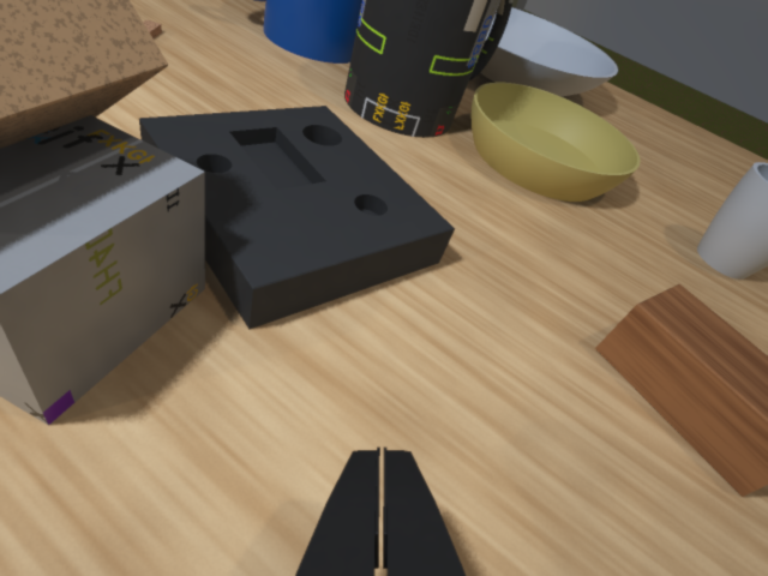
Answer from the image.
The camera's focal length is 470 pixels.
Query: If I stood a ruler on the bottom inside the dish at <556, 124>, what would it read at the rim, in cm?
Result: approx. 2.5 centimetres
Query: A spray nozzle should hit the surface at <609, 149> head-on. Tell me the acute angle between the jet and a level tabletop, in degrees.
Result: approx. 21°
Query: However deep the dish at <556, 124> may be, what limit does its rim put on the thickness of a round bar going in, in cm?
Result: approx. 12.0 centimetres
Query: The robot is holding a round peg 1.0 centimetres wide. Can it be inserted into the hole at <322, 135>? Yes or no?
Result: yes
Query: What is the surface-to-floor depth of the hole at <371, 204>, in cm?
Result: approx. 0.9 centimetres
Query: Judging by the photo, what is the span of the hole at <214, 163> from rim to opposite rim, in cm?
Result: approx. 1.5 centimetres
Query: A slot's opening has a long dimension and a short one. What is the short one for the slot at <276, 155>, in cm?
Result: approx. 2.6 centimetres
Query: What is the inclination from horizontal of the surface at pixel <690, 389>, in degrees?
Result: approx. 90°
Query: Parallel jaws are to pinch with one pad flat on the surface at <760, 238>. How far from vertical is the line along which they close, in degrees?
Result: approx. 81°
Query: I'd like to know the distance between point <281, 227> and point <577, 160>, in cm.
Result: approx. 26.6 centimetres
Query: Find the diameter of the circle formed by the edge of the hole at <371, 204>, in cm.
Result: approx. 1.6 centimetres
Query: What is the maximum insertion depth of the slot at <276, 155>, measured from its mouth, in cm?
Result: approx. 0.9 centimetres
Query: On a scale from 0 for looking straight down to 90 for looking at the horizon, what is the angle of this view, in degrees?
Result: approx. 47°
